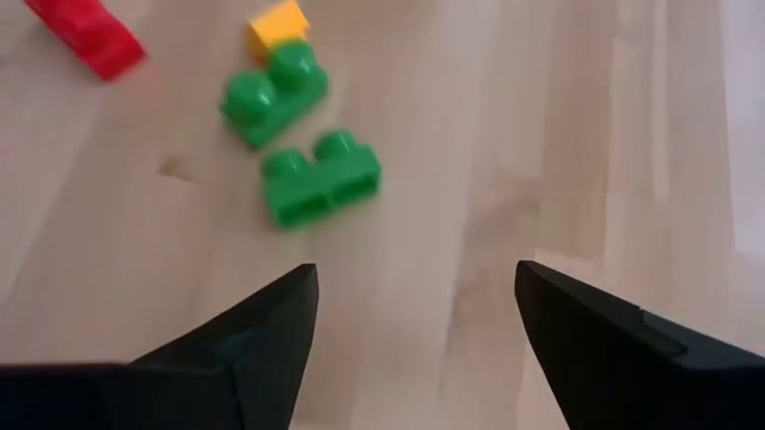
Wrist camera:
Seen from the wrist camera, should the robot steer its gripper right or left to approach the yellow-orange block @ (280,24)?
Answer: left
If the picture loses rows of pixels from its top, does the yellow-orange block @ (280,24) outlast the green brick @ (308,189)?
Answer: no
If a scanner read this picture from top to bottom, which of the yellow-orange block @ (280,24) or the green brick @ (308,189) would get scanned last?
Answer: the green brick
